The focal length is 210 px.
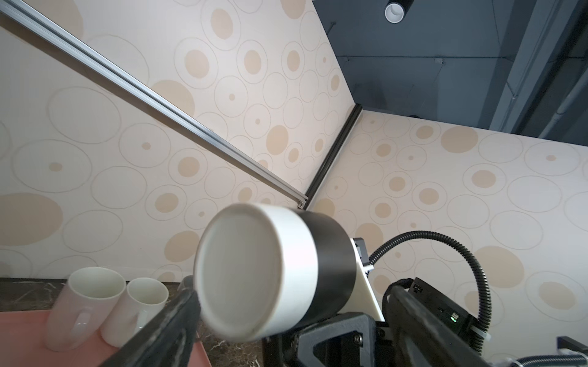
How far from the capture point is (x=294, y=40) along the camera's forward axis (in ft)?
2.149

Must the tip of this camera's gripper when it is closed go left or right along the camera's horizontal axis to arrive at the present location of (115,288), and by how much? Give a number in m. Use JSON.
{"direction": "left", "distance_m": 0.331}

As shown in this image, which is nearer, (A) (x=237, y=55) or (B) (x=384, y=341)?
(B) (x=384, y=341)

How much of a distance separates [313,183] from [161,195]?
628mm

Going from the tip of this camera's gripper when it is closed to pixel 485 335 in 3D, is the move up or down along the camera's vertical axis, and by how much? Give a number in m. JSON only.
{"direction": "down", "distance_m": 0.096}

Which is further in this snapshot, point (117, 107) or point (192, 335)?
point (117, 107)

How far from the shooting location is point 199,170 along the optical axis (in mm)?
605

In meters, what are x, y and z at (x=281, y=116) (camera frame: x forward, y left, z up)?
(0.731, 0.036, 0.223)

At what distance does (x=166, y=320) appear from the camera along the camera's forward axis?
2.91 inches

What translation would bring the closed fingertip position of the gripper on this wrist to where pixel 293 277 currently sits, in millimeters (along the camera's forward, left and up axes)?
(8, -2, 7)

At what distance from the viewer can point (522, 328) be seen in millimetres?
520

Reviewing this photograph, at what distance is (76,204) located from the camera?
1.471ft

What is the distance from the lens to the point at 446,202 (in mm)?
695

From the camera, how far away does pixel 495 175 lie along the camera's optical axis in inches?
25.62

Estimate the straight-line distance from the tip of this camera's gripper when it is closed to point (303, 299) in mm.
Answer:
19

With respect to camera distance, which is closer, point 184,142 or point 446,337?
point 446,337

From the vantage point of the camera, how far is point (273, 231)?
0.342ft

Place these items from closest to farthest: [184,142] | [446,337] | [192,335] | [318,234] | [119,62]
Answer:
[446,337] → [192,335] → [318,234] → [119,62] → [184,142]

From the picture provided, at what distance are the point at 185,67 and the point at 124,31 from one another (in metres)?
0.117

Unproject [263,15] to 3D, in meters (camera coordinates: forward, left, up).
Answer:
(0.561, 0.077, 0.430)

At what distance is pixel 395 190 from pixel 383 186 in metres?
0.046

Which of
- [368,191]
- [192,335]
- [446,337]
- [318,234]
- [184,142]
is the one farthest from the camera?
[368,191]

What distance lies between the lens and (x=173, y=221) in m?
0.609

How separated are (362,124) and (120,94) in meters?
0.898

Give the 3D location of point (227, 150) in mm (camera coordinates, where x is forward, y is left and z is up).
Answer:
(602, 187, 88)

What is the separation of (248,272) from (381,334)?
162 mm

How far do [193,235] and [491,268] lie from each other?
89.7 cm
